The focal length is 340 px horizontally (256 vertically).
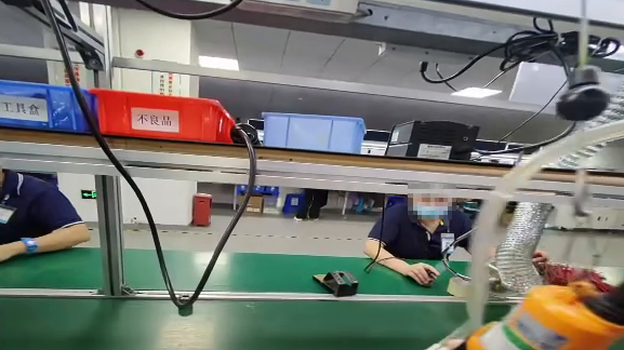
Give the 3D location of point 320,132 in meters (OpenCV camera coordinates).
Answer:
(0.011, -0.069, 0.458)

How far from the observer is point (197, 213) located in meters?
4.178

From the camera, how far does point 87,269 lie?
1244 millimetres

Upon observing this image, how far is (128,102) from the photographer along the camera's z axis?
0.389 meters

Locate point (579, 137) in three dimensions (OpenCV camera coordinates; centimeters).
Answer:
(20.0, -3.5, 26.8)

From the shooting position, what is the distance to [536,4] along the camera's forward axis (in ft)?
1.290

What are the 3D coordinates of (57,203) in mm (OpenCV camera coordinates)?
(-987, 145, 1274)

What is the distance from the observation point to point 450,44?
1.965ft

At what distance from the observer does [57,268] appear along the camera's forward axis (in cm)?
116.8

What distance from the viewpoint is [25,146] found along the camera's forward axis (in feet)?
1.295

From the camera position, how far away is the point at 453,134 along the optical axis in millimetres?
664

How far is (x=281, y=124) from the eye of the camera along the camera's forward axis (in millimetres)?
469
